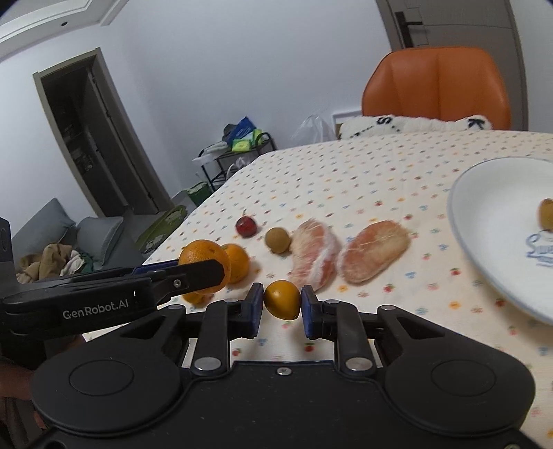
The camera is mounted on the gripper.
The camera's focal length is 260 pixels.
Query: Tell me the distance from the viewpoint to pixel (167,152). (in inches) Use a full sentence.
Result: Relative to the camera, pixel (167,152) sits at a depth of 96.4 inches.
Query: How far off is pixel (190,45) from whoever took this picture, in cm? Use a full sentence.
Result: In camera coordinates, pixel (190,45) has a depth of 159.4 centimeters.
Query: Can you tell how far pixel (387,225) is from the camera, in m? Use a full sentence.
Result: In this image, the depth of pixel (387,225) is roughly 0.212 meters.
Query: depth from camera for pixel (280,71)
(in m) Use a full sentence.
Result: Pixel (280,71) has a depth from the camera of 1.540 meters.
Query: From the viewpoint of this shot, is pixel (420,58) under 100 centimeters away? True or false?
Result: true
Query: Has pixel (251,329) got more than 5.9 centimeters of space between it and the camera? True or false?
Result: true
